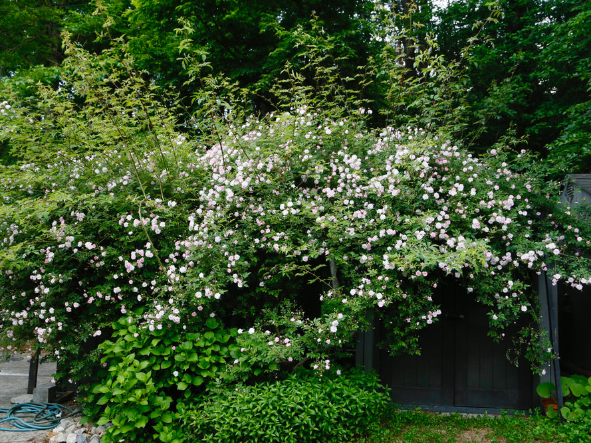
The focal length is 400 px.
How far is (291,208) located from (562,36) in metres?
6.84

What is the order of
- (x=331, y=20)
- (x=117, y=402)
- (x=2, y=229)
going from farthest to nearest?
1. (x=331, y=20)
2. (x=2, y=229)
3. (x=117, y=402)

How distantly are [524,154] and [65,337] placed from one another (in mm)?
5407

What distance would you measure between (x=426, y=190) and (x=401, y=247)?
70 centimetres

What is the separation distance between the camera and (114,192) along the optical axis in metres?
4.13

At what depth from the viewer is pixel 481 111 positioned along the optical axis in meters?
5.96

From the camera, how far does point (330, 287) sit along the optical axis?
3876mm

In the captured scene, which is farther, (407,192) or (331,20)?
(331,20)

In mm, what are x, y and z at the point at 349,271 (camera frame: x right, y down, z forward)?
(513, 479, 3744)

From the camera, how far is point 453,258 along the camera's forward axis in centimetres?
302

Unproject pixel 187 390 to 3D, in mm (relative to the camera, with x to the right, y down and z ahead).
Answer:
(-949, 1498, 3532)

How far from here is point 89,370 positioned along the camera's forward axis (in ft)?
13.3

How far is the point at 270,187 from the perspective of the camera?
3906 mm

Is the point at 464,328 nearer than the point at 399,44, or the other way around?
the point at 464,328

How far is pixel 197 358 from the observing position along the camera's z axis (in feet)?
11.6

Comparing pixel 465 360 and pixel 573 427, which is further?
pixel 465 360

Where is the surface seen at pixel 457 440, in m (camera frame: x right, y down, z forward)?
(1.54, 2.08, 3.72)

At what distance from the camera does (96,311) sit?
13.5 feet

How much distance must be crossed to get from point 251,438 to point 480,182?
3.14 m

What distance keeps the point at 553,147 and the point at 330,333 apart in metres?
4.65

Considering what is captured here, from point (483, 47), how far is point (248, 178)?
805 centimetres

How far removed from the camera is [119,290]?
379 cm

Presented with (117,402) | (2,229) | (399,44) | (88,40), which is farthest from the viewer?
(88,40)
